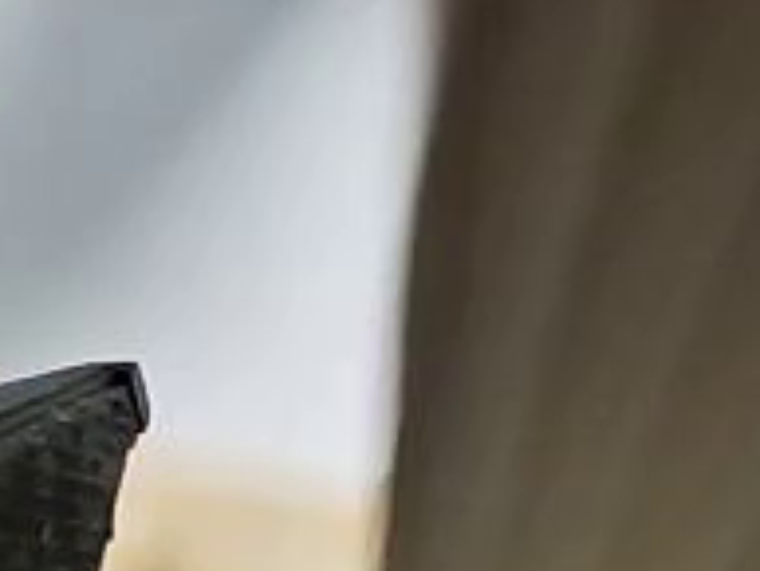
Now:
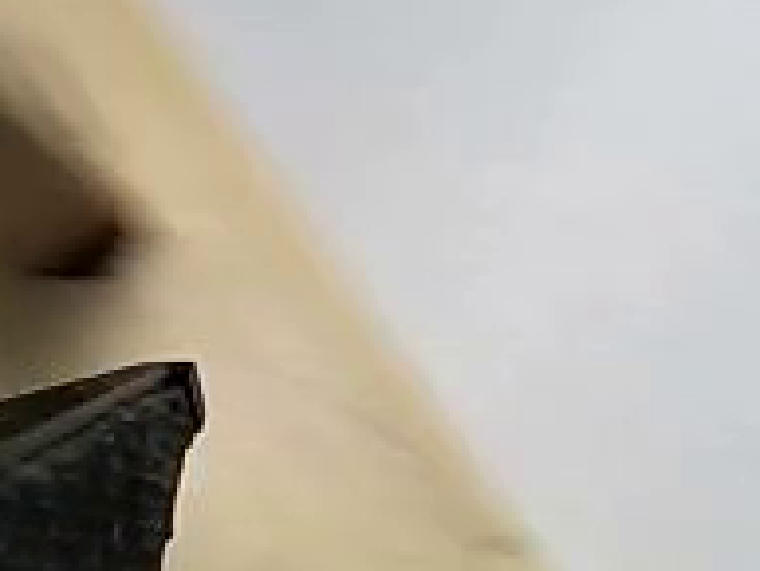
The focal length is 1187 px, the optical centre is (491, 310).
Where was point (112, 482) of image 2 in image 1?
on the gripper
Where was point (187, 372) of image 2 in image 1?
on the gripper
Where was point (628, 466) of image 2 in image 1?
out of view
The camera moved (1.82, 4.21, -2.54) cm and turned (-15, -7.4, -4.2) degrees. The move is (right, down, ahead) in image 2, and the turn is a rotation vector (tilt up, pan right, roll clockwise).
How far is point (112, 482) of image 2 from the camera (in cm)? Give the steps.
In image 1: it moves with the camera, so can't triangulate
Estimated depth ≈ 8.4 cm
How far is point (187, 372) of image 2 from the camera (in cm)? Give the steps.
In image 1: it moves with the camera, so can't triangulate
Estimated depth ≈ 9.6 cm
